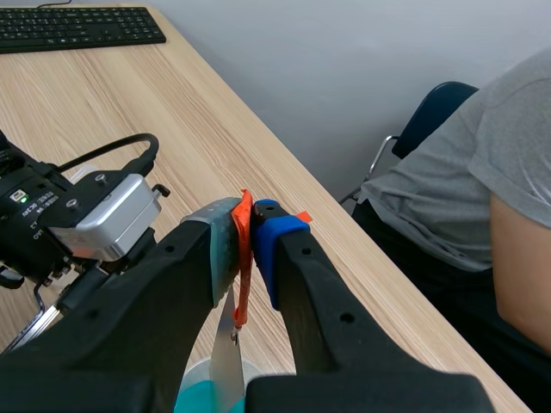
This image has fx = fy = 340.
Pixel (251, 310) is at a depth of 41 cm.
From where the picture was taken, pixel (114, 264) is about 23 cm away.
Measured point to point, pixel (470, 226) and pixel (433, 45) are 44 cm apart.
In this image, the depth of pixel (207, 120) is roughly 59 cm.
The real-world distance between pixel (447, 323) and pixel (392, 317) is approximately 9 cm.
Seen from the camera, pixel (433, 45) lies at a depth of 78 cm.
